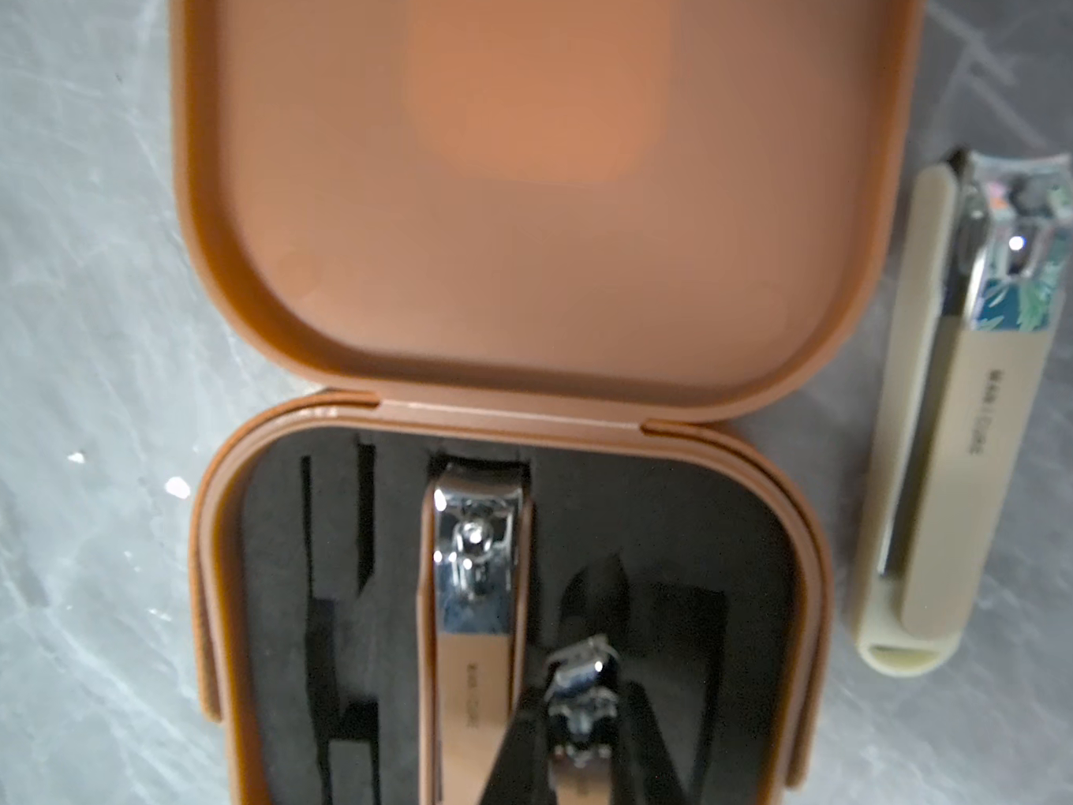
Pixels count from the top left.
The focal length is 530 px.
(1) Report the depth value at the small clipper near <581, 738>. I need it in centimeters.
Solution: 8.8cm
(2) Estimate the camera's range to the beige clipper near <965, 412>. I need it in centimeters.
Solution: 8.6cm
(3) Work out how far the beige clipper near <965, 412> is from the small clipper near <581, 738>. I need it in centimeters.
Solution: 8.0cm
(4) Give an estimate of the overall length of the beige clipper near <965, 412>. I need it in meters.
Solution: 0.087m
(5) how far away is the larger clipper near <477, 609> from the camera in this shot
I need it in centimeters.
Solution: 9.1cm
